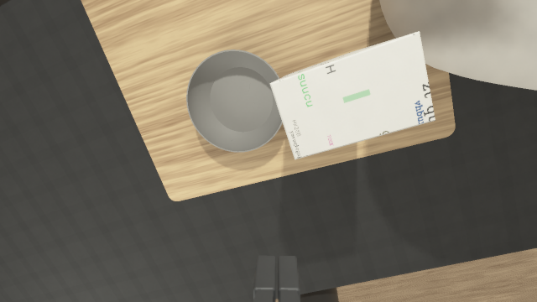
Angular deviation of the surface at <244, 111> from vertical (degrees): 90 deg
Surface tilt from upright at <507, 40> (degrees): 1 deg
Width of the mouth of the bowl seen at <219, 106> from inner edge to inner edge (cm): 11.5 centimeters
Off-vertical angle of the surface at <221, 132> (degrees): 40 deg
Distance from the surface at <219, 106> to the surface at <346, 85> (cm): 23.3 centimeters
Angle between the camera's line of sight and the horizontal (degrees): 71 deg
